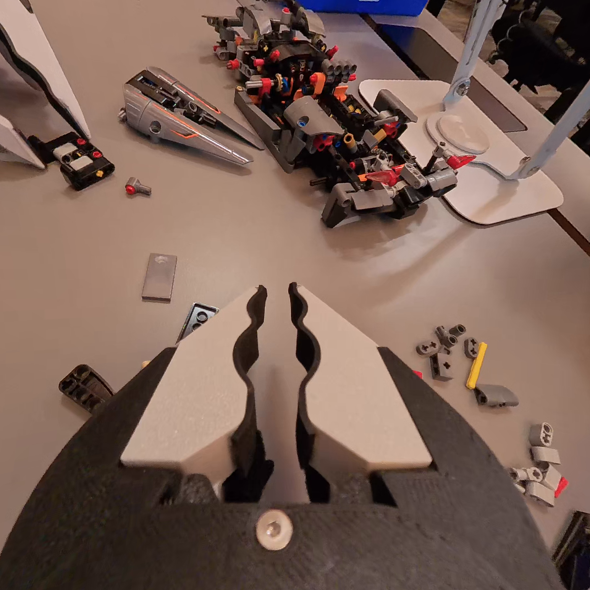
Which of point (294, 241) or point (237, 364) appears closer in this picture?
point (237, 364)

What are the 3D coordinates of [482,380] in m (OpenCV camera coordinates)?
(0.125, 0.059, 0.211)

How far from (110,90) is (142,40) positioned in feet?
0.303

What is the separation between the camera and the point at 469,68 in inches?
14.86

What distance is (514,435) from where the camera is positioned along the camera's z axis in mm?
195

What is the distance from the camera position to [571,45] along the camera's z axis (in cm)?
159.1

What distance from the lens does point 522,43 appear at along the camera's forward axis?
1.600 meters

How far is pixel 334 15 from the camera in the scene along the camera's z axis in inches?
18.54

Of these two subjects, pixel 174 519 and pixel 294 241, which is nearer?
pixel 174 519

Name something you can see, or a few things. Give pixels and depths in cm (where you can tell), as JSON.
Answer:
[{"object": "sub-assembly", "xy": [86, 165], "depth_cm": 20.4}, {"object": "part-built car chassis", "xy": [328, 109]}, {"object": "yellow axle", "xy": [477, 365], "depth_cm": 21.0}, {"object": "red pin", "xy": [130, 188], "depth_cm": 20.7}, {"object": "black plate", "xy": [199, 317]}, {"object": "grey tile", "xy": [159, 277], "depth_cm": 18.2}]

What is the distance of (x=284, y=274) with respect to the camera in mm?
213

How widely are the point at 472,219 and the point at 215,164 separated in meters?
0.233

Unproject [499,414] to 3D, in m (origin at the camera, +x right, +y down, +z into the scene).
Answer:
(0.130, 0.078, 0.200)

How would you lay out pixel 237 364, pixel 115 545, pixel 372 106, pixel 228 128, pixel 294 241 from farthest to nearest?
1. pixel 372 106
2. pixel 228 128
3. pixel 294 241
4. pixel 237 364
5. pixel 115 545

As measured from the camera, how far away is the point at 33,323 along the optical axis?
15.2 cm

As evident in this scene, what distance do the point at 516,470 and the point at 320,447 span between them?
0.173 m

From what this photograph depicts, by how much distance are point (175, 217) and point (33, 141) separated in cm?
10.0

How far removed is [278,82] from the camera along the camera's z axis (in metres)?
0.287
